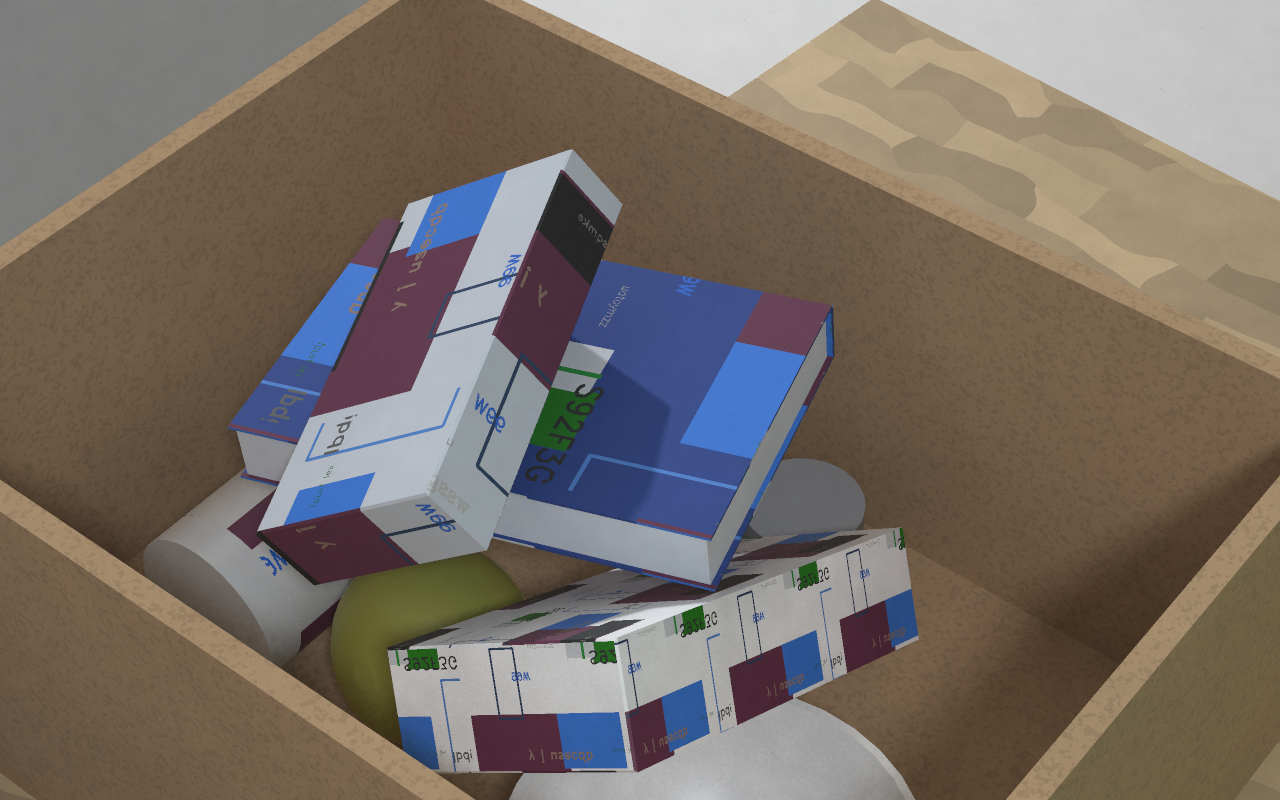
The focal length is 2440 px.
The object referred to as the box near (x=443, y=374) is roughly 15.4 cm long.
The camera sees the box near (x=443, y=374) at a depth of 76.5 cm.
